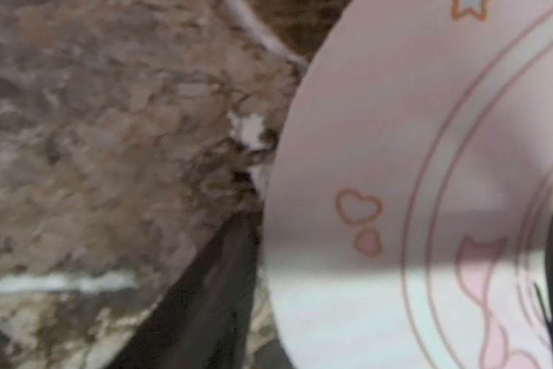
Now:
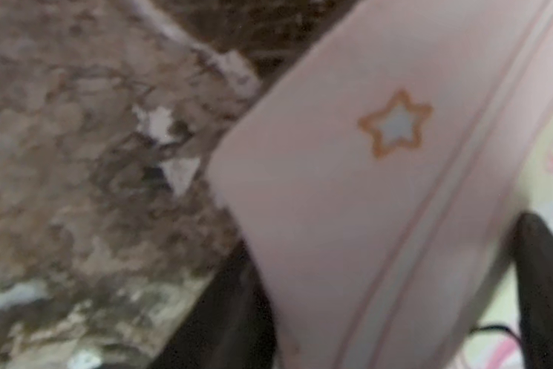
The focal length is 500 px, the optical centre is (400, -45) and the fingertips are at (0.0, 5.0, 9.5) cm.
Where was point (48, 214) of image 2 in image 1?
[141, 209]
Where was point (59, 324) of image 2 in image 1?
[143, 312]
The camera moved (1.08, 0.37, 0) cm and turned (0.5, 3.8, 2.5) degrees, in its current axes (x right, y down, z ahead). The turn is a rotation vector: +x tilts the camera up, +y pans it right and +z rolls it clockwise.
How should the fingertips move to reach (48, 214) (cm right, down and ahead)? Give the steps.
Match in image 1: (141, 209)
Lens distortion: small
Corrected for the turn = (141, 209) rotated by (-0.5, -3.8, -2.5) degrees = (108, 236)
Parallax in x = 108 - 48 = 60 px
Pixels from centre = 108 - 400 = -292 px
Depth = (focal length * move right - pixels from centre * move ahead) / parallax = (500 * 1.08 - (-292) * 0) / 60 = (540 - 0) / 60 = 540 / 60 = 9.0 cm
Right of the camera ~ -6.3 cm
Down from the camera ~ 4.4 cm
From the fingertips = (right, down, depth) - fingertips = (-6.3, 4.4, 9.0) - (0.0, 5.0, 9.5) = (-6.3, -0.6, -0.5) cm
Between the fingers? no
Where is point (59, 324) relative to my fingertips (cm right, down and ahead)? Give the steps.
Match in image 1: (143, 312)
Lens distortion: small
Corrected for the turn = (143, 312) rotated by (-0.5, -3.8, -2.5) degrees = (115, 344)
Parallax in x = 115 - 59 = 56 px
Pixels from centre = 115 - 400 = -285 px
Depth = (focal length * move right - pixels from centre * move ahead) / parallax = (500 * 1.08 - (-285) * 0) / 56 = (540 - 0) / 56 = 540 / 56 = 9.6 cm
Right of the camera ~ -6.6 cm
Down from the camera ~ 6.7 cm
From the fingertips = (right, down, depth) - fingertips = (-6.6, 6.7, 9.6) - (0.0, 5.0, 9.5) = (-6.6, 1.7, 0.1) cm
Between the fingers? no
